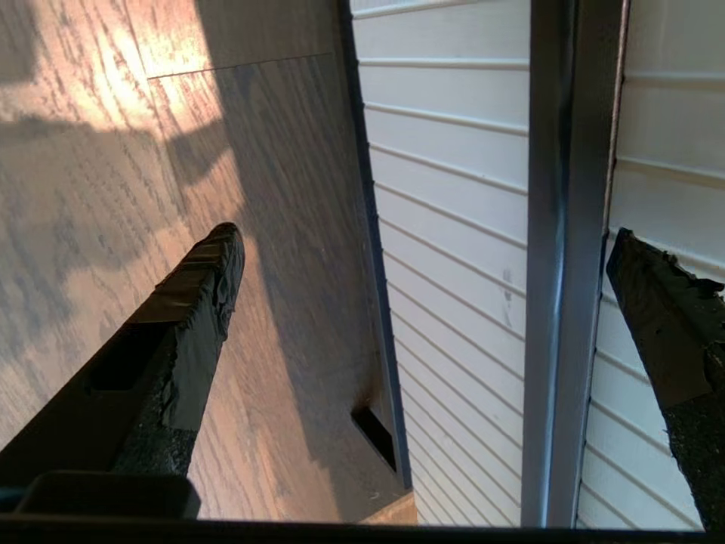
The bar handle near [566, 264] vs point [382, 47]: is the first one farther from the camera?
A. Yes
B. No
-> B.
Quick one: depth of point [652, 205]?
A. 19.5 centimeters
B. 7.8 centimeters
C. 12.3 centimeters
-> C.
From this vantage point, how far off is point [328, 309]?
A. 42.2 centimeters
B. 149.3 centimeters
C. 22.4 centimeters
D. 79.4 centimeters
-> A.
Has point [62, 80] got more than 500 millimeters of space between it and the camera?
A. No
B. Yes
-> A.
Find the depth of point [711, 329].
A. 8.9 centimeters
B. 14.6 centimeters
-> A.
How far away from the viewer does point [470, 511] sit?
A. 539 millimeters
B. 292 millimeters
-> B.
